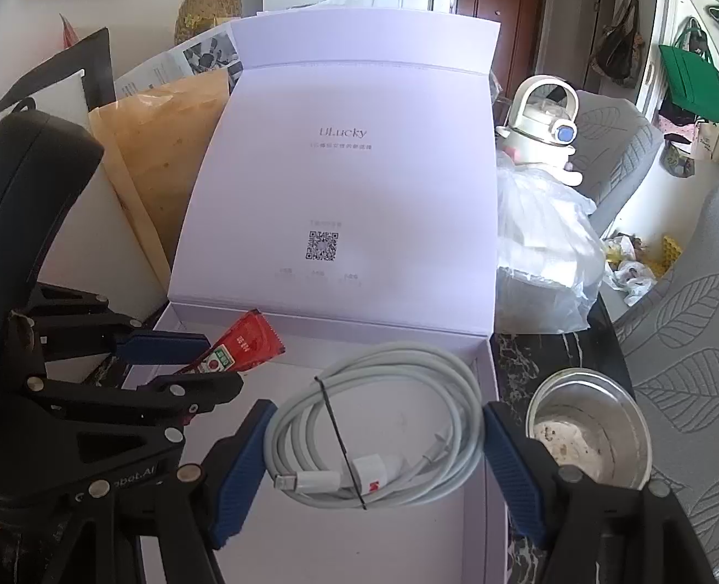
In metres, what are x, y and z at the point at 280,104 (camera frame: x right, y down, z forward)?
(-0.066, -0.155, 0.242)

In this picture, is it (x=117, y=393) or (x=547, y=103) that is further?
(x=547, y=103)

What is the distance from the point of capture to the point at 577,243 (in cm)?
21.0

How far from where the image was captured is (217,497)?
6.5cm

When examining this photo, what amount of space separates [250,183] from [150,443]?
19.1 cm

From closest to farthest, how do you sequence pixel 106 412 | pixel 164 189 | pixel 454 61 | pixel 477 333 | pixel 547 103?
pixel 106 412, pixel 477 333, pixel 454 61, pixel 164 189, pixel 547 103

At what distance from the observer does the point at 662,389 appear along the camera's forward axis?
10.19 inches

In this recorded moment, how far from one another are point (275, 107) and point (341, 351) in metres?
0.20

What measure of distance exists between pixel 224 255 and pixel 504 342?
0.23 meters

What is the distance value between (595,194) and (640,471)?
398mm

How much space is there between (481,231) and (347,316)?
4.06 inches

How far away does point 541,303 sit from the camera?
0.22m

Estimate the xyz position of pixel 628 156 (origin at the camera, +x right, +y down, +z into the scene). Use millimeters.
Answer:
(350, -188, 313)

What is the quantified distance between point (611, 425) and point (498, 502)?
120mm

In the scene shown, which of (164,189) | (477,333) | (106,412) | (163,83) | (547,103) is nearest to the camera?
(106,412)

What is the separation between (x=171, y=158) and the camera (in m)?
0.25

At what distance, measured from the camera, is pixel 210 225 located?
22.5cm

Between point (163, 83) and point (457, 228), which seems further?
point (163, 83)

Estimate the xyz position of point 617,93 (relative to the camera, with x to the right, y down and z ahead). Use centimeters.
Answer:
(149.9, -122.7, 129.6)

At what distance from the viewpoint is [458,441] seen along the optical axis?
0.326 ft

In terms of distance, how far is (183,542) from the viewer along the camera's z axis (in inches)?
1.85

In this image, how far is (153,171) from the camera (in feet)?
0.81

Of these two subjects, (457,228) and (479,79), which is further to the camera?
(479,79)
